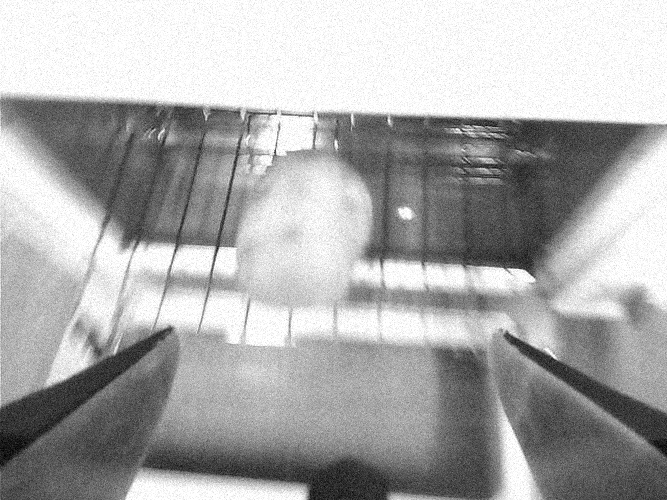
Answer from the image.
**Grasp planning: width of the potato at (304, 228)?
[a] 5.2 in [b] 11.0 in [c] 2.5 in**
c

